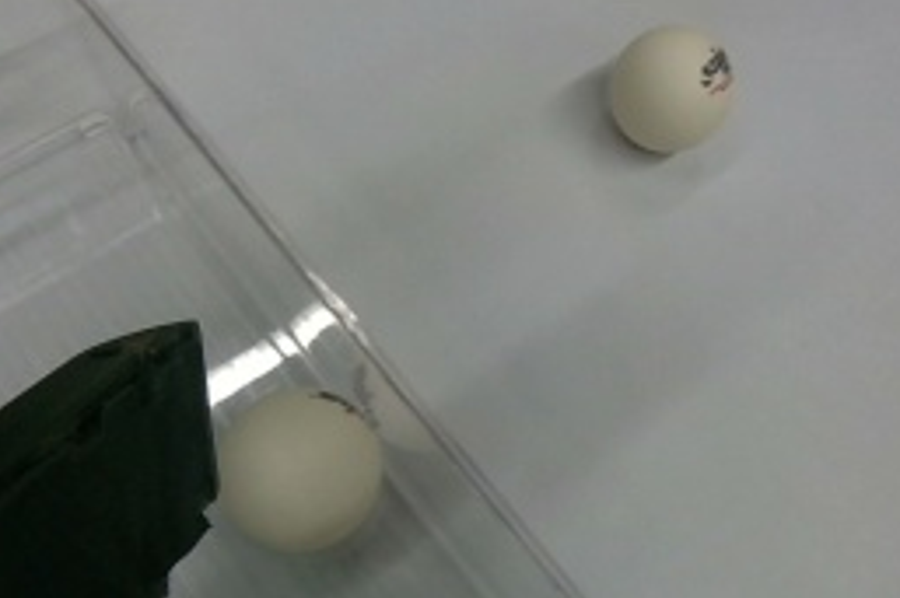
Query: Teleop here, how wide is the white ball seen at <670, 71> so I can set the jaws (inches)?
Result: 1.4
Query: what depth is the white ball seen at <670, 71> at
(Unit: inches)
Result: 9.1
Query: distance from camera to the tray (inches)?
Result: 8.8
